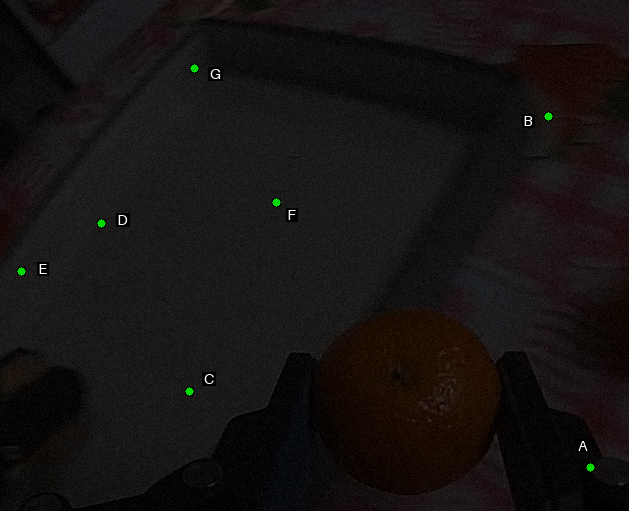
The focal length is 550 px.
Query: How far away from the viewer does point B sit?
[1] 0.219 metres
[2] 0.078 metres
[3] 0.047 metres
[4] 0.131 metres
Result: [1]
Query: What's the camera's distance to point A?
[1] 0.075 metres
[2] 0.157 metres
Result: [1]
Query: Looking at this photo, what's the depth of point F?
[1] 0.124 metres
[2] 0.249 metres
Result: [2]
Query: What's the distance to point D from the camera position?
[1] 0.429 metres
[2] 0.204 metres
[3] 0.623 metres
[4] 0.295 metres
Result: [4]
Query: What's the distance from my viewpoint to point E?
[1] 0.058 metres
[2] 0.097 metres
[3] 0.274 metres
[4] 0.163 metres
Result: [3]
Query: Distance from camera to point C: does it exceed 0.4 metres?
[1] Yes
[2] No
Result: [2]
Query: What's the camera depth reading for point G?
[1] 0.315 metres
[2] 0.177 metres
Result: [1]
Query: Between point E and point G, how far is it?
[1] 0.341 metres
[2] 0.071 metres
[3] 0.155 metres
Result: [3]
